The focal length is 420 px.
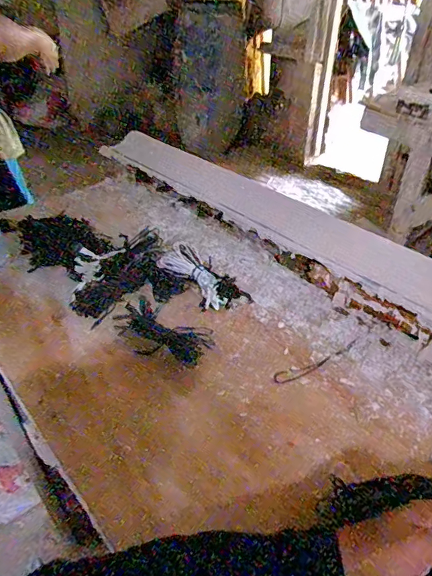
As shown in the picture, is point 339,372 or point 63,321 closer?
point 339,372

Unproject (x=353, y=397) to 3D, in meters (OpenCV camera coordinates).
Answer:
(0.168, 0.134, 0.521)

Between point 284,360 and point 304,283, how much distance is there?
0.169m

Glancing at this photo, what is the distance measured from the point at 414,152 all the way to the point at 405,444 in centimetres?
115.4

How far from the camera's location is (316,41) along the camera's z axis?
235.1cm

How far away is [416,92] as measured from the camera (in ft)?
4.210

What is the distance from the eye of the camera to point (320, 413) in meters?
0.503

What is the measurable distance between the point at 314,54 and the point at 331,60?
10.5 cm

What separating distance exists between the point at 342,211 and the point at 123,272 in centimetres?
196.2

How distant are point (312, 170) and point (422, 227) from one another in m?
1.353

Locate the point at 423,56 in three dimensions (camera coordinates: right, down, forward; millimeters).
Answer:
(978, -1089, 2002)

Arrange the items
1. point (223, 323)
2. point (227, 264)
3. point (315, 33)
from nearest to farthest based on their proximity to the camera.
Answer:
1. point (223, 323)
2. point (227, 264)
3. point (315, 33)

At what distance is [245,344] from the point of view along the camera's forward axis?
58.1 cm

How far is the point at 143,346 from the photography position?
565 millimetres

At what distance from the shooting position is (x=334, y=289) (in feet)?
2.131

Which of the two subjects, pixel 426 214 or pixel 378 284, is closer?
pixel 378 284

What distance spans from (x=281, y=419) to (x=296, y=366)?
0.276ft

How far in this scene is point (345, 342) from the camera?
58.9 centimetres

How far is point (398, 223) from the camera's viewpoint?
4.934ft

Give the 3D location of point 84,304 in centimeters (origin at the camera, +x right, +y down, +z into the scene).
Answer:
(-18.9, 2.4, 61.4)

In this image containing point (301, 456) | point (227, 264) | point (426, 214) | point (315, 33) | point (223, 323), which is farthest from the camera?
point (315, 33)

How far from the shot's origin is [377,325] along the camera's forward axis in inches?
23.99

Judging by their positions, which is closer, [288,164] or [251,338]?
[251,338]
